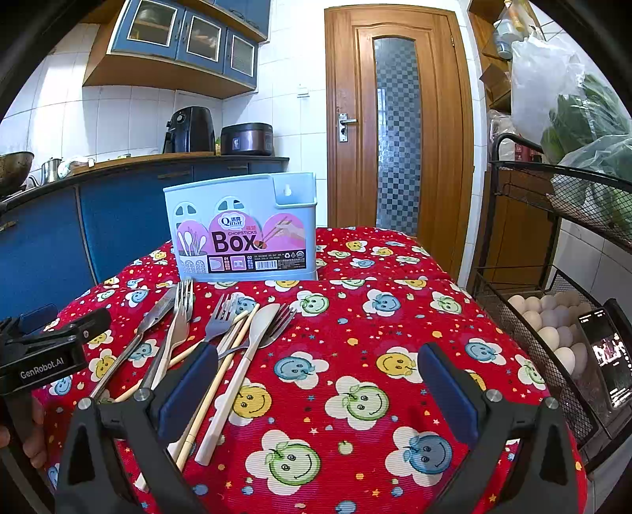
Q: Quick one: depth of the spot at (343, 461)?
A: 3.9 inches.
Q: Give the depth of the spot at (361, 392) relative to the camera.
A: 5.6 inches.
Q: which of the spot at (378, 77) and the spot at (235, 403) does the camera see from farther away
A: The spot at (378, 77).
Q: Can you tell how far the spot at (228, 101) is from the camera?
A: 53.1 inches.
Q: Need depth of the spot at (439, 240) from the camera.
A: 52.0 inches.
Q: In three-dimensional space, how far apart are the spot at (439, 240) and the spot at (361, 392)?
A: 55.2 inches.
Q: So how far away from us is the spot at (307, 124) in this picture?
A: 51.1 inches.
